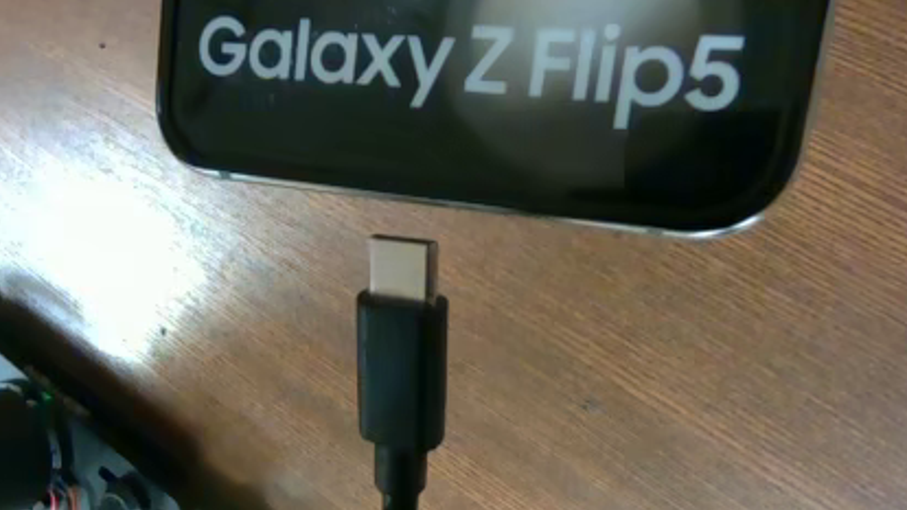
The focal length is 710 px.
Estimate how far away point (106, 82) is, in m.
0.365
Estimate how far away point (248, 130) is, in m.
0.081
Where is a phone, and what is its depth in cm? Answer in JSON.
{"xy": [537, 58], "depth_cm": 7.0}
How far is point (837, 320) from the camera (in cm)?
24.8
